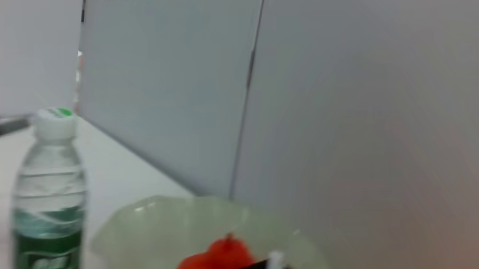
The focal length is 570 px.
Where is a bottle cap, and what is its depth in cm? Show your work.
Position in the image: (54, 123)
Opposite edges: (34, 124), (76, 124)
Span in pixels = 76 - 34 = 42 px
Real span ≈ 3.1 cm
Depth = focal length × real span / span in pixels = 570 × 3.1 / 42 = 42.1 cm
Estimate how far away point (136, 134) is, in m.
0.881
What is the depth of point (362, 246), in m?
0.575
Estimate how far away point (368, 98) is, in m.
0.561
